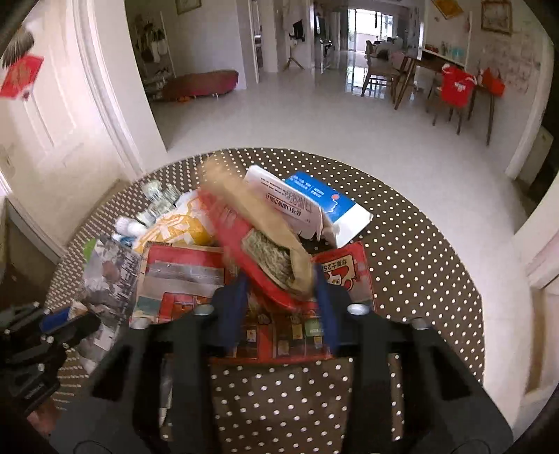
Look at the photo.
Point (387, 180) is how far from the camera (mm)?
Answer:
about 1366mm
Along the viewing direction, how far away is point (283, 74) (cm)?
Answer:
about 330.9cm
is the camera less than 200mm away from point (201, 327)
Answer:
yes
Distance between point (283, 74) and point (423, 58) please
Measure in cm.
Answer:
about 267.5cm
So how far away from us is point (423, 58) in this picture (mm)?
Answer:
about 2410mm
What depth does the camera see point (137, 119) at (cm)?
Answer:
about 129.5cm
